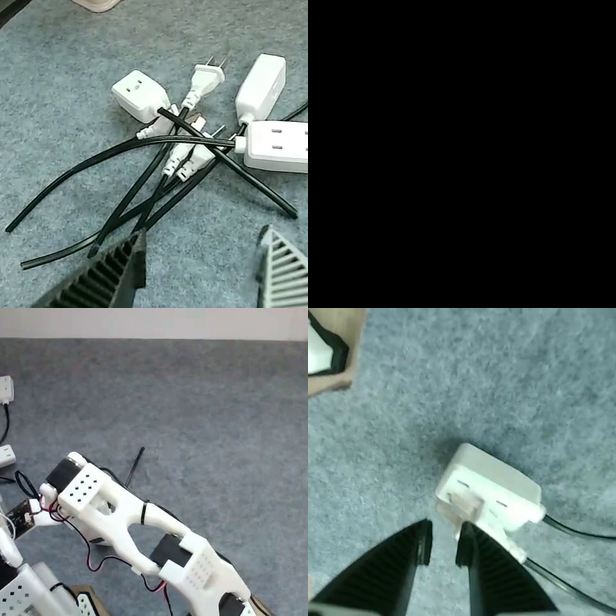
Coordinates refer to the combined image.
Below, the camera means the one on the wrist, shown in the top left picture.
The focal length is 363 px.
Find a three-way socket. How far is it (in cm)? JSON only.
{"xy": [283, 147], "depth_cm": 24.8}
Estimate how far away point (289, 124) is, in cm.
25.6
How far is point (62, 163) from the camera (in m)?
0.318
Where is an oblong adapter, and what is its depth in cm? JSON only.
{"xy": [260, 80], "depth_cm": 28.4}
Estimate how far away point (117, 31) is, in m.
0.404
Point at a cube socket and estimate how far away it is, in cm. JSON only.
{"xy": [139, 93], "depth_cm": 29.8}
